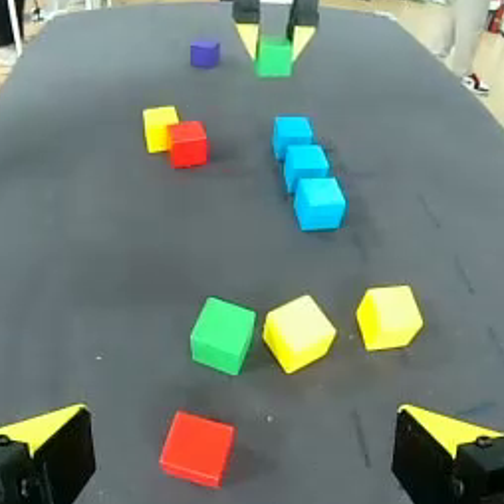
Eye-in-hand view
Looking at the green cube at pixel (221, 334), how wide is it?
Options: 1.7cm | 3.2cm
3.2cm
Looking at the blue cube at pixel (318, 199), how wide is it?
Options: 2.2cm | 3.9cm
3.9cm
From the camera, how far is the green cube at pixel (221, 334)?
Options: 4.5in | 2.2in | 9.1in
9.1in
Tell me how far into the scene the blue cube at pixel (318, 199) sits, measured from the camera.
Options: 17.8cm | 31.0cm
31.0cm
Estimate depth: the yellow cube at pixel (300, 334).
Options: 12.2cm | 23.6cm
23.6cm
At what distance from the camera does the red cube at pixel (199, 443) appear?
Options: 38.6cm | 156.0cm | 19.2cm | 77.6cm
19.2cm
